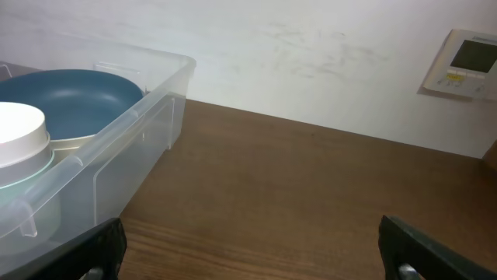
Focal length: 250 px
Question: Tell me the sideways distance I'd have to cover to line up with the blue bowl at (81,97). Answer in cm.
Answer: left by 28.3 centimetres

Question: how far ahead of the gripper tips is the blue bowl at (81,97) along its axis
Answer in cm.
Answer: around 34.4 centimetres

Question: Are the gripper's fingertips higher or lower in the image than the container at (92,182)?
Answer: lower

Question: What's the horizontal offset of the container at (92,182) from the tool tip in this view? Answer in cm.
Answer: left by 12.8 centimetres

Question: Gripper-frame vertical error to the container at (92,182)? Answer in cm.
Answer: down by 4.7 centimetres

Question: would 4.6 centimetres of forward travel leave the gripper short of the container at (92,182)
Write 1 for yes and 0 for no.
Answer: 1

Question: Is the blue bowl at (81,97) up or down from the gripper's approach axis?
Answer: down

